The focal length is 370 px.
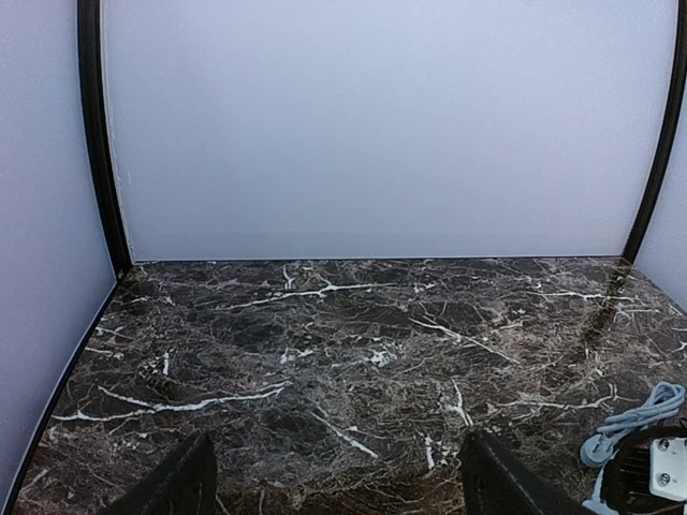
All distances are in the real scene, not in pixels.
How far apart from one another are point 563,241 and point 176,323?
2.595 ft

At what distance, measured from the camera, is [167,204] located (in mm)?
598

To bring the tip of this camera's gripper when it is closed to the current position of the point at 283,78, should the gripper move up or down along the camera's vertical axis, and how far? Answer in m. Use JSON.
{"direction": "up", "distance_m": 0.332}

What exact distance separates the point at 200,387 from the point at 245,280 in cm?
22.6

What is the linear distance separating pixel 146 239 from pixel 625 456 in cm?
72.0

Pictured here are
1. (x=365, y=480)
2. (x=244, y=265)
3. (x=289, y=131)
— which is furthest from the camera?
(x=244, y=265)

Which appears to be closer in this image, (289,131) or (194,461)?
(194,461)

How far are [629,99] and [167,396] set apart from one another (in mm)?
990

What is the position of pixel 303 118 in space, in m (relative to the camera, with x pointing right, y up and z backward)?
(-0.050, 0.222, -0.554)

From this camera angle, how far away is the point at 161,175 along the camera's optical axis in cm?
57.2

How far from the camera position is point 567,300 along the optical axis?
563 mm

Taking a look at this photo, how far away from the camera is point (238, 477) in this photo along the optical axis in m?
0.293

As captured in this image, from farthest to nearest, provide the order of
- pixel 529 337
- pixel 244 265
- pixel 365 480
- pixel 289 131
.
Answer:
pixel 244 265, pixel 289 131, pixel 529 337, pixel 365 480

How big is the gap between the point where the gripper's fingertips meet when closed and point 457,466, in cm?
29.1

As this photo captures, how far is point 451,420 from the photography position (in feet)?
1.186

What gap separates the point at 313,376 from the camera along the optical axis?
1.364 ft

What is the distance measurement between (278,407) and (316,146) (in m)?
0.401

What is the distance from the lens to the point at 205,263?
2.027 feet

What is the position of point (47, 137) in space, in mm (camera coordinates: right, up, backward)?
(-399, 168, -384)

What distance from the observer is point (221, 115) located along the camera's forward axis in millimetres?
537

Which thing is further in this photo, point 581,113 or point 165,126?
point 581,113

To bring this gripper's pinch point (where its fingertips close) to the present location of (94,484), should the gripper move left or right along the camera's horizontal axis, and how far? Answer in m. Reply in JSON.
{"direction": "left", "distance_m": 0.234}

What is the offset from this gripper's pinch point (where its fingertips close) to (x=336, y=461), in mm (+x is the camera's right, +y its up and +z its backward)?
(-1, -141, -225)

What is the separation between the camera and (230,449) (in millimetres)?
321

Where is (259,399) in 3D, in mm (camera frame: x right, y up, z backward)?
(-83, -155, -378)

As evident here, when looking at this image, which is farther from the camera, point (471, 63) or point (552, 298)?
point (552, 298)

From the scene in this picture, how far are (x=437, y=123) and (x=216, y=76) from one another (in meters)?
0.369
